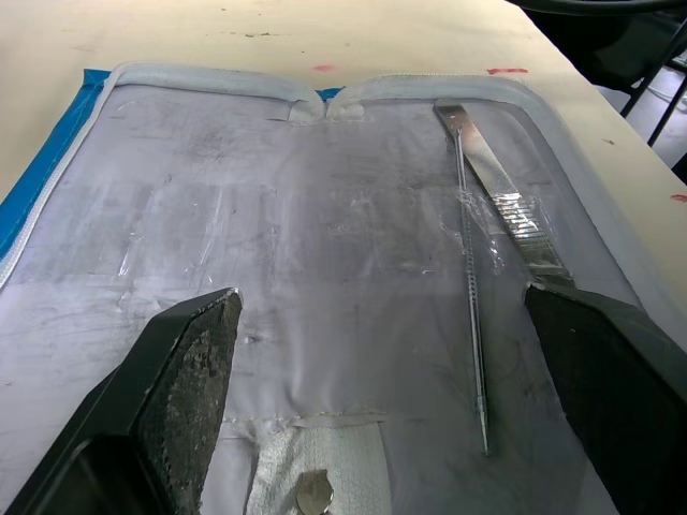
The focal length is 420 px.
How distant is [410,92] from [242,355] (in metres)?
0.127

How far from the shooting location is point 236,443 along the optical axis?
0.295 ft

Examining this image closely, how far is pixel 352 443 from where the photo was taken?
0.091 m

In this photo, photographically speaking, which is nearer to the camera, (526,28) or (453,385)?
(453,385)

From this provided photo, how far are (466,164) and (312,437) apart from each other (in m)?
0.101

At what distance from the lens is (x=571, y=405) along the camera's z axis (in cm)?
7.9

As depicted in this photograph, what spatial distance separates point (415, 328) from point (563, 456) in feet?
0.134

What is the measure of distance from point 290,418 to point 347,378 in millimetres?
16

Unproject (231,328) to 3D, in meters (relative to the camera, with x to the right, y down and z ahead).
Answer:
(-0.024, 0.015, 0.091)

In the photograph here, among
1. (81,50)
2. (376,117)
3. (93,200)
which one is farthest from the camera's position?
(81,50)

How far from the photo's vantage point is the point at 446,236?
0.125 metres

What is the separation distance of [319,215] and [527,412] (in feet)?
0.254

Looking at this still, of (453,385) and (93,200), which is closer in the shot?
(453,385)

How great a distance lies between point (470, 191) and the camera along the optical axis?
13.7cm

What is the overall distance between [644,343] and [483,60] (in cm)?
19.7

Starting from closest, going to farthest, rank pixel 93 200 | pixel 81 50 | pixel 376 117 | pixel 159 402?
pixel 159 402 → pixel 93 200 → pixel 376 117 → pixel 81 50

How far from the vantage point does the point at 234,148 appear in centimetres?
15.2

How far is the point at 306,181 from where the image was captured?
14.1 cm

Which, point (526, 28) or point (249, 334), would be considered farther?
point (526, 28)

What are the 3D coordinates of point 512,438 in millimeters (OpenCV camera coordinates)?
(35, 38, 89)

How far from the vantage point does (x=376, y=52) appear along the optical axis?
0.226 metres

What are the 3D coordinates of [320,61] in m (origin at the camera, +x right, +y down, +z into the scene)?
(-0.013, -0.100, 0.217)

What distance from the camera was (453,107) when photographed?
170 mm
